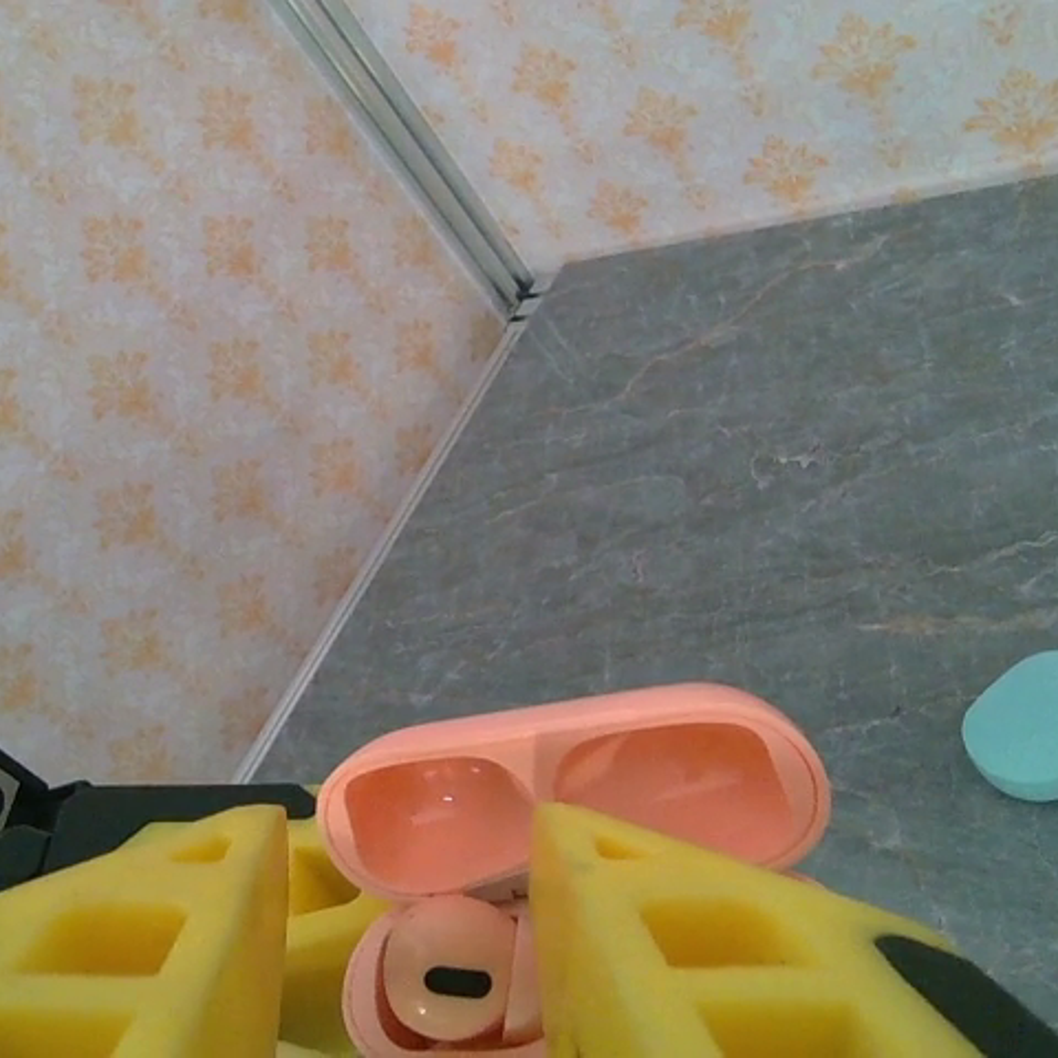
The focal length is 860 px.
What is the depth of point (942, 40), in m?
0.487
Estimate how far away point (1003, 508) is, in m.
0.399
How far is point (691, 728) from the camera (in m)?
0.096
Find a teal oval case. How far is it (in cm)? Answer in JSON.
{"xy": [1034, 728], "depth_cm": 31.7}
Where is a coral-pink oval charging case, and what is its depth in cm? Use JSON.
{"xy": [697, 761], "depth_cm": 9.6}
